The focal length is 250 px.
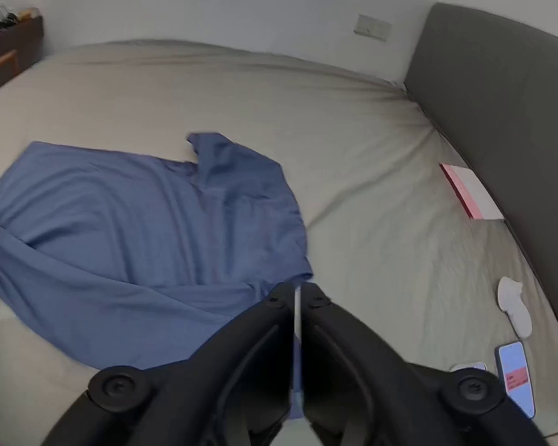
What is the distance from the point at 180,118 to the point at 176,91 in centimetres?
17.5

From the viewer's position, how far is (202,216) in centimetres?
39.6

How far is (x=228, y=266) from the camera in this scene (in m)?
0.352

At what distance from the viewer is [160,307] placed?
29.8cm

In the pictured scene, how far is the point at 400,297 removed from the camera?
35.5cm

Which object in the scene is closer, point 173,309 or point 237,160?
point 173,309

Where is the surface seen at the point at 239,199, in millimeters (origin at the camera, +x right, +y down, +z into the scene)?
(-69, -40, 432)

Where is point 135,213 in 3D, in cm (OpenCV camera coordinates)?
(-23.4, -0.8, 37.6)

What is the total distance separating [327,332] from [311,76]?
1.032 meters

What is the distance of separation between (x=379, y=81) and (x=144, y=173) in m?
1.132

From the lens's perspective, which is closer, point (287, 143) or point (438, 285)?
point (438, 285)

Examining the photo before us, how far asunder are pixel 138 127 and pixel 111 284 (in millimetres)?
390

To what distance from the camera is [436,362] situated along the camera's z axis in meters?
0.290

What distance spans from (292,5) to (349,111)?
25.16 inches

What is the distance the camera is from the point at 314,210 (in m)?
0.441

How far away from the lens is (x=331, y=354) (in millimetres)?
73

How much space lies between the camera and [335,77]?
94.4cm

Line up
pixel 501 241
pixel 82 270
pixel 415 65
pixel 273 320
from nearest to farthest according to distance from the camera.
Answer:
pixel 273 320
pixel 82 270
pixel 501 241
pixel 415 65

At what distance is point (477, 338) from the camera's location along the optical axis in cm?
31.2

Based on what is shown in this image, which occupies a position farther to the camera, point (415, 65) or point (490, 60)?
point (415, 65)

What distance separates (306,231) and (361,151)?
1.012 feet

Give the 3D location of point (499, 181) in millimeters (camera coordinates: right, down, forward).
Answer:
(613, -87, 520)

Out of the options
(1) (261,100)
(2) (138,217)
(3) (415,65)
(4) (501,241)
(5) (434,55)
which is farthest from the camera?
(3) (415,65)
